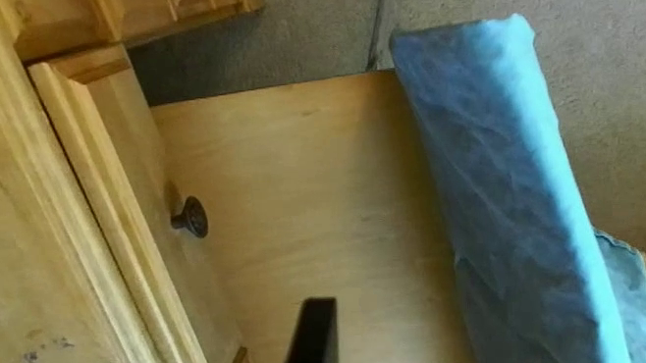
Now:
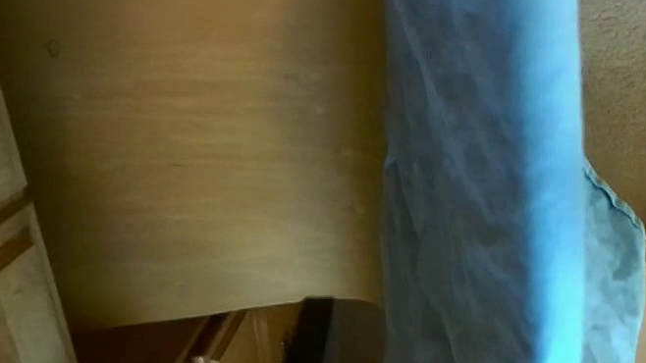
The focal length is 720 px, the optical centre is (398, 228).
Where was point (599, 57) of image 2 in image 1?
[574, 131]
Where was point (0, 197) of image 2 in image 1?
[236, 350]
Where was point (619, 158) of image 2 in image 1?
[613, 202]
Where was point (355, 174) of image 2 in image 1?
[429, 273]
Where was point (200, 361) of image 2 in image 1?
out of view
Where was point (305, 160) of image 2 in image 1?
[391, 273]
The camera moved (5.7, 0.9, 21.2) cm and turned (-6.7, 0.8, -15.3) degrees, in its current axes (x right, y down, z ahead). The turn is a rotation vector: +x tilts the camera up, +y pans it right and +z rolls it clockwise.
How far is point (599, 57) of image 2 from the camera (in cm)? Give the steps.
Same point in image 1: (574, 131)
Lens distortion: small
Without the rotation = (574, 131) rotated by (6.7, -0.8, 15.3) degrees = (598, 95)
Shift in y = 95 - 57 = 38 px
Pixels from centre = 95 - 228 = -133 px
Depth = (focal length * move down - pixels from centre * move ahead) / shift = (720 * 0.9 - (-133) * 21.2) / 38 = (648 - (-2819.6)) / 38 = 3467.6 / 38 = 91.3 cm
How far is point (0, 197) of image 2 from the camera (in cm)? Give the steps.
Same point in image 1: (236, 350)
Lens distortion: small
Without the rotation = (236, 350) rotated by (6.7, -0.8, 15.3) degrees = (212, 218)
Shift in x = 212 - 0 = 212 px
Pixels from centre = 212 - 398 = -186 px
Depth = (focal length * move right - pixels from centre * move ahead) / shift = (720 * 5.7 - (-186) * 21.2) / 212 = (4104 - (-3943.2)) / 212 = 8047.2 / 212 = 38.0 cm
